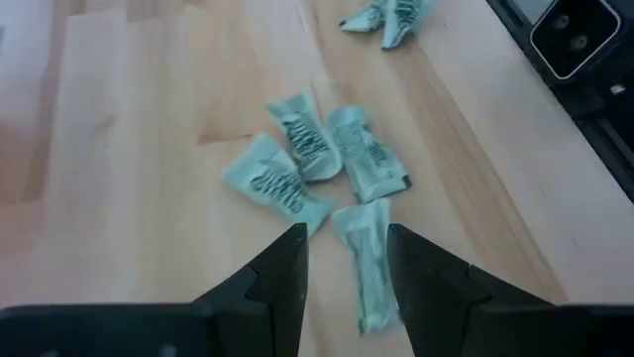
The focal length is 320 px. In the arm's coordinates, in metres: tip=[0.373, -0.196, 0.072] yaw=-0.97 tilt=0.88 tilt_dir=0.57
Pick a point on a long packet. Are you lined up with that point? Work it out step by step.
Long packet: at (362, 221)
Where the gripper would land, going straight down: (336, 278)
Gap right in the image: about 0.013 m
Gap up in the image: about 0.026 m
Image right, in the arm's axes = (cos(yaw), sin(yaw)) = (cos(-0.97), sin(-0.97)) = (0.565, -0.825)
Image up, in the arm's axes = (-sin(yaw), cos(yaw)) = (0.825, 0.565)
Move = gap right * image right + gap up * image up = 0.013 * (0.565, -0.825) + 0.026 * (0.825, 0.565) = (0.029, 0.004) m
Target = tip + move = (0.373, -0.196) + (0.029, 0.004) = (0.402, -0.192) m
Distance to move = sqrt(0.029^2 + 0.004^2) = 0.029 m
Lined up (within 0.02 m)? 0.029 >= 0.02, so no
